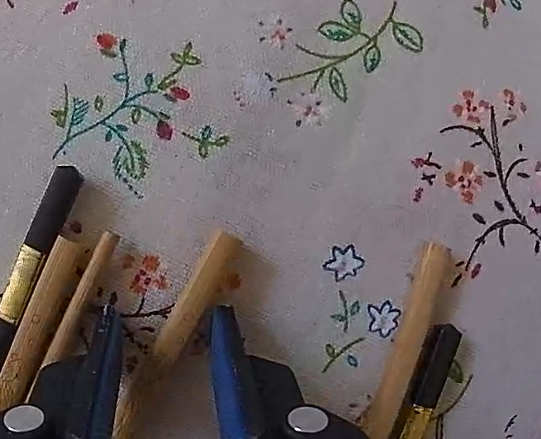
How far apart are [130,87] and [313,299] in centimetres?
7.0

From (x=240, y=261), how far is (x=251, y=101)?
0.040m

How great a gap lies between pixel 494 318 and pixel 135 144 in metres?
0.108

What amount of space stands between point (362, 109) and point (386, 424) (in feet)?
0.268

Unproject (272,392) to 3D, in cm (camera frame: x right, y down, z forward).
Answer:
(0.1, 3.2, 9.1)

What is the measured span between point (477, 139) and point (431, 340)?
55 mm

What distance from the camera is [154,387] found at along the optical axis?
0.121m

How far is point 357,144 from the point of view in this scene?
129mm

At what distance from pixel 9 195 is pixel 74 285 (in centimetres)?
2.9

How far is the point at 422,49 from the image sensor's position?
0.131 meters

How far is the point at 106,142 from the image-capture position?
12.2 centimetres

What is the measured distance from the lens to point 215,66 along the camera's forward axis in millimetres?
125

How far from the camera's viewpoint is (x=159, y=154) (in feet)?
0.403

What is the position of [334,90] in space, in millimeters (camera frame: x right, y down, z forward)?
(17, -33, 128)

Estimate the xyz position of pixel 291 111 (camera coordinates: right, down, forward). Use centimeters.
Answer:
(0.6, -2.7, 12.7)

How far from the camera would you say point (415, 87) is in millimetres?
131

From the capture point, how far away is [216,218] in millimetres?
124

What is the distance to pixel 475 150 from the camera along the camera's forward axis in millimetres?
133
